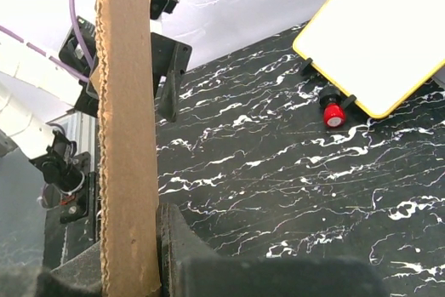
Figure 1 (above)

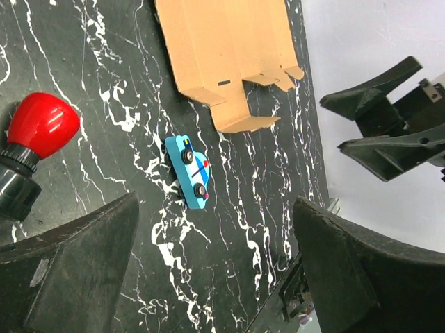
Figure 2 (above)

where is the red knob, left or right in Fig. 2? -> left
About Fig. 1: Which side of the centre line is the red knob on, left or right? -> right
